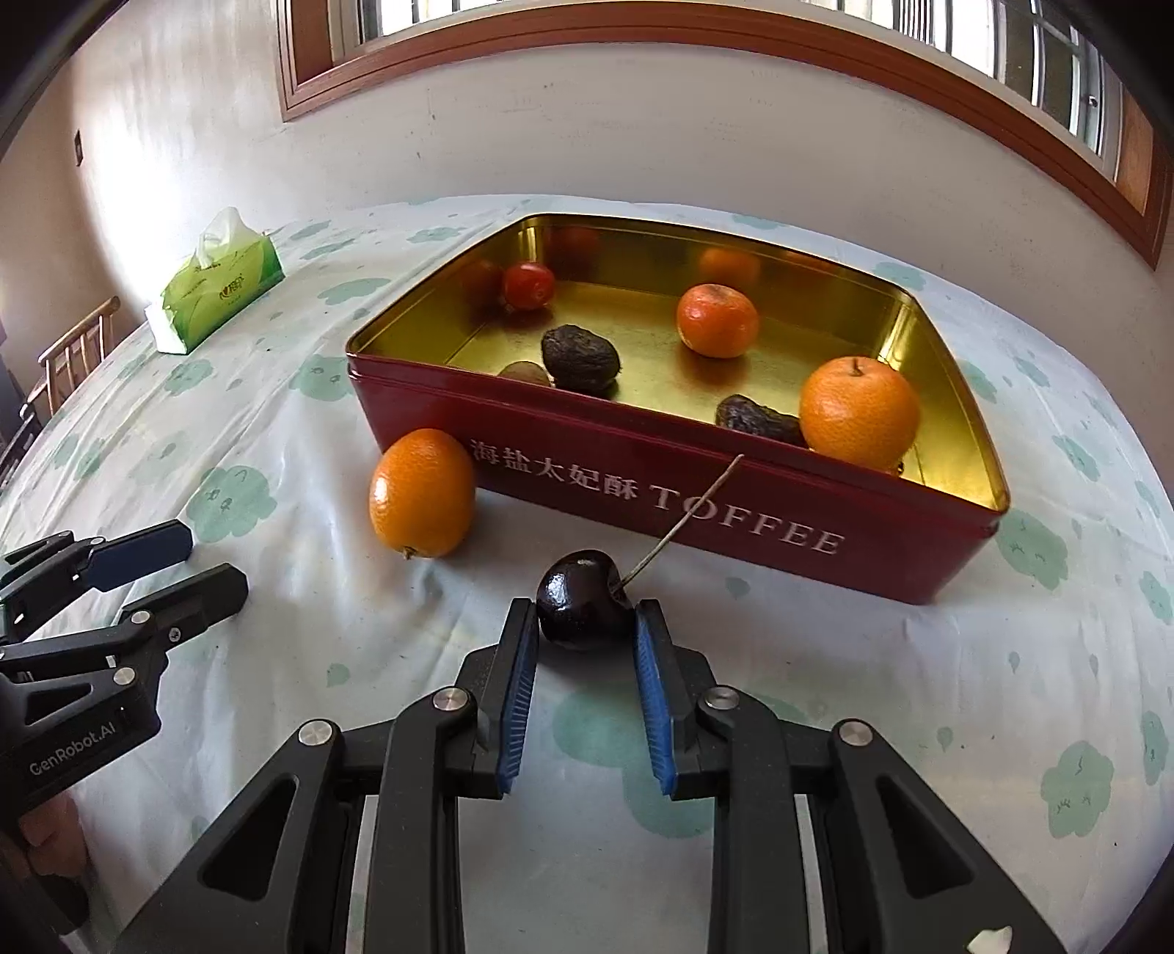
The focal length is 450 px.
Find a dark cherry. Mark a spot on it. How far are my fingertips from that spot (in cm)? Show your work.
Where the fingertips would meet: pixel (590, 622), depth ≈ 12.9 cm
Dark cherry: pixel (579, 599), depth ≈ 11.3 cm
Forward = object depth - fingertip depth = 11.3 - 12.9 = -1.6 cm
Right of the fingertips ≈ -0.3 cm
Down from the fingertips ≈ -1.1 cm
Total distance = sqrt(forward^2 + right^2 + down^2) = sqrt((-1.6)^2 + (-0.3)^2 + (-1.1)^2) = 2.0 cm
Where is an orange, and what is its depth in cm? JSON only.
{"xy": [420, 494], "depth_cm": 12.7}
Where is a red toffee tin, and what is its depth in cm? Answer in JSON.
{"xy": [660, 505], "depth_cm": 13.6}
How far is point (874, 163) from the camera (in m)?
0.357
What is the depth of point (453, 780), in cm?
6.2
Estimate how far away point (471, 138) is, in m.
0.501
